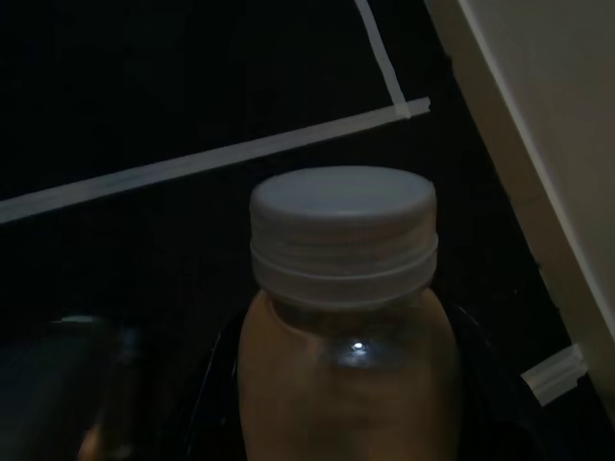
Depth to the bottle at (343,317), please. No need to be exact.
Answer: approximately 6 cm
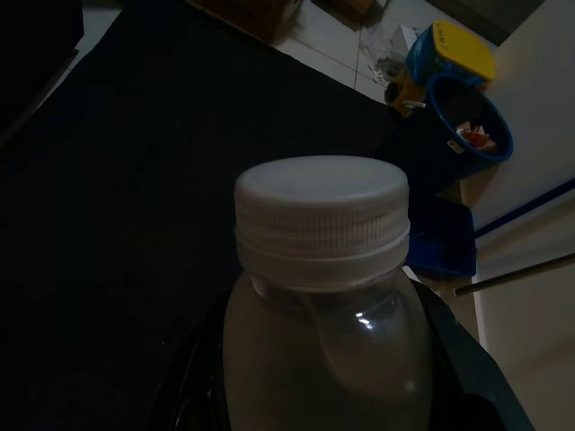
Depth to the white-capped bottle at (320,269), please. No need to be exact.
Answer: approximately 6 cm
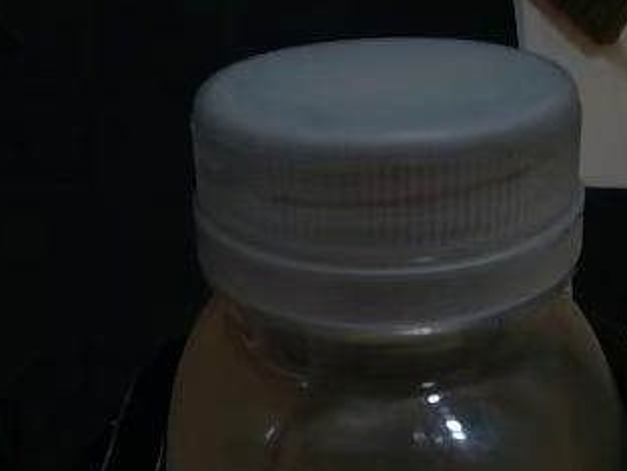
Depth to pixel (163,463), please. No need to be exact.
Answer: approximately 7 cm
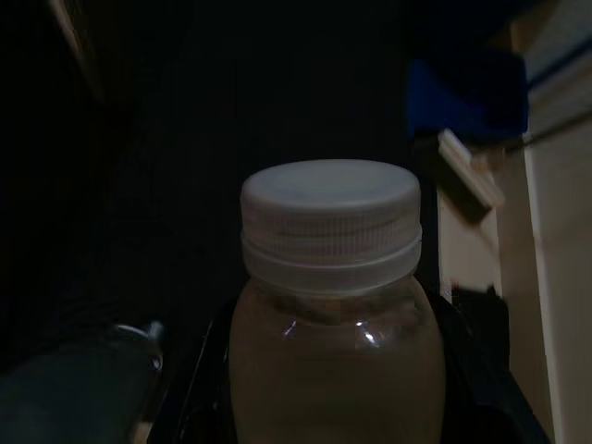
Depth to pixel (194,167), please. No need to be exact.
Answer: approximately 36 cm
